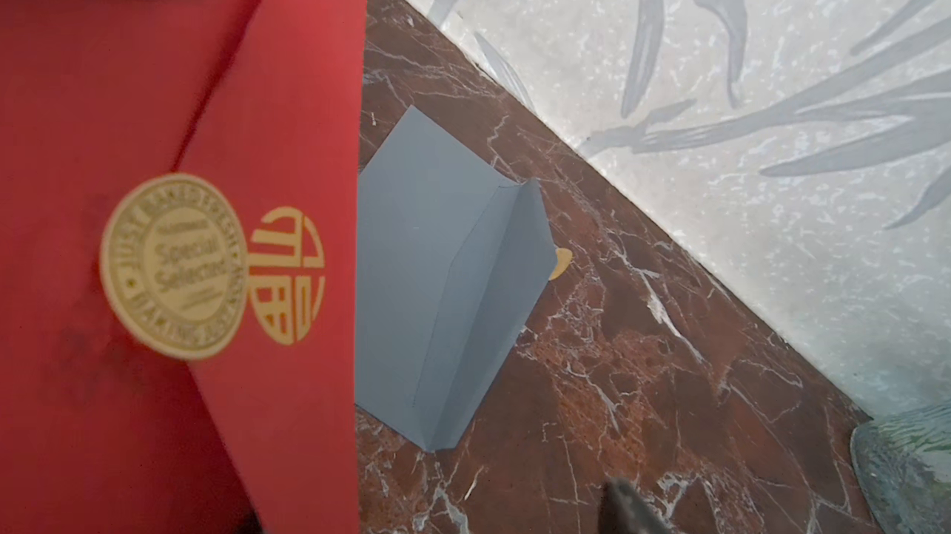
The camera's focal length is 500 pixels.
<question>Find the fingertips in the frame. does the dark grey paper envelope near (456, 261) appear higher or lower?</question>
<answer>higher</answer>
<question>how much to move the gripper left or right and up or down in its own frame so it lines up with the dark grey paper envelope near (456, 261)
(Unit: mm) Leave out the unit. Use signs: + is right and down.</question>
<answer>(4, 91)</answer>
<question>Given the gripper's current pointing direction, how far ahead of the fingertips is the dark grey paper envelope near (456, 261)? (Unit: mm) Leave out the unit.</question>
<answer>229</answer>
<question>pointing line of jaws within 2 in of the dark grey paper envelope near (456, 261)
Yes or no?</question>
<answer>no</answer>
